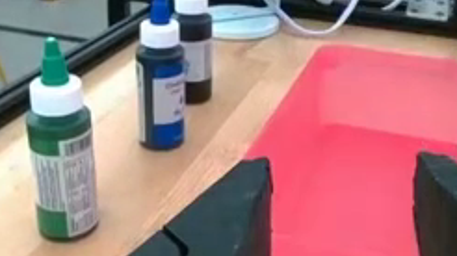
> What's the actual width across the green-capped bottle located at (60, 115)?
3.2 cm
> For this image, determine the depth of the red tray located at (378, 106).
47.1 cm
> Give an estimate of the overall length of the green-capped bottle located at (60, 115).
11.7 cm
